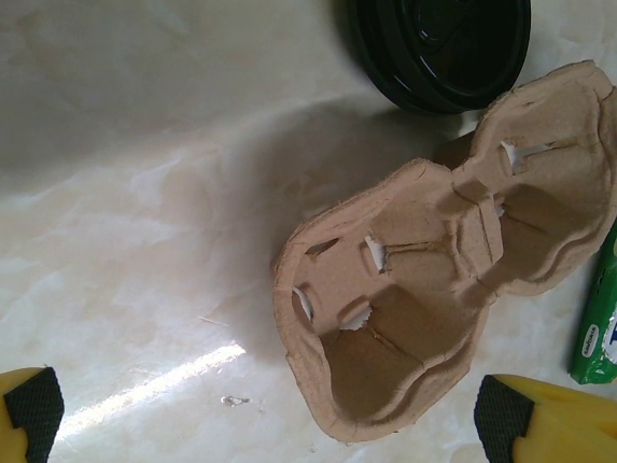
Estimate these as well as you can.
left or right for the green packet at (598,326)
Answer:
Horizontally, the green packet at (598,326) is offset from the gripper to the right.
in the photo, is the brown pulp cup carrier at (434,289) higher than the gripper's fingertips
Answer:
Yes.
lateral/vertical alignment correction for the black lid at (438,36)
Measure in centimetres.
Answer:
The lateral and vertical move bringing the gripper in line with the black lid at (438,36) is 7.7 cm to the right and 7.1 cm up.
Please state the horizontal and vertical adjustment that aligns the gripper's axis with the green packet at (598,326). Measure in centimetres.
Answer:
The in-plane displacement from the gripper axis to the green packet at (598,326) amounts to 23.0 cm to the right and 11.2 cm down.
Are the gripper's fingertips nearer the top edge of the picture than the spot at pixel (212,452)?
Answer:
Yes.
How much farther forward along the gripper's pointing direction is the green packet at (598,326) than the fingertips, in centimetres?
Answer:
The gripper's remaining advance to be level with the green packet at (598,326) is 16.8 cm.
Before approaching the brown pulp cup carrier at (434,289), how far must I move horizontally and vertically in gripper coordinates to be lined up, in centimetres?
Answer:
Aligning the claw with the brown pulp cup carrier at (434,289) in the gripper's own frame takes 8.0 cm to the right and 4.0 cm down.
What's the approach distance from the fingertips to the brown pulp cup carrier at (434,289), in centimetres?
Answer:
The forward distance from the fingertips along the tool axis to the brown pulp cup carrier at (434,289) is 10.4 cm.
